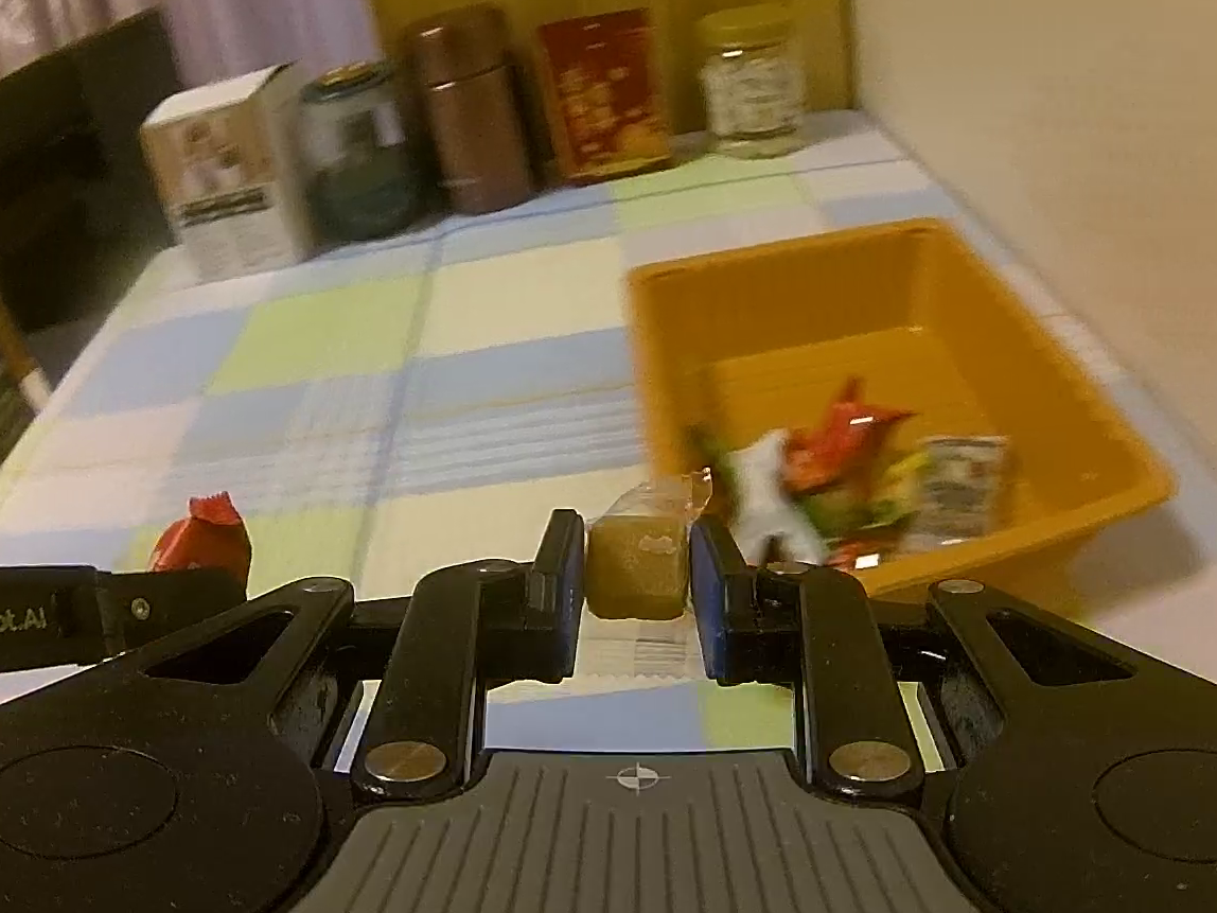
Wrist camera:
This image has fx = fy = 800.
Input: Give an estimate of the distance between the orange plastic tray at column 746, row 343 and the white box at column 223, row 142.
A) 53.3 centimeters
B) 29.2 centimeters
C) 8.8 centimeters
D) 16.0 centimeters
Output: A
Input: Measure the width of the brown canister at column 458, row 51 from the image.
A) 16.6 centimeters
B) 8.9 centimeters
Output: B
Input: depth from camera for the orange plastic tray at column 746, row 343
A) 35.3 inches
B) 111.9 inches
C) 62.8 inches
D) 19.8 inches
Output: D
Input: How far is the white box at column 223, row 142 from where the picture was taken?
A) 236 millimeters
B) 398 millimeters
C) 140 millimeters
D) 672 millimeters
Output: D
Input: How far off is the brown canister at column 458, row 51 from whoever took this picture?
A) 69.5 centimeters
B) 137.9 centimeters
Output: A
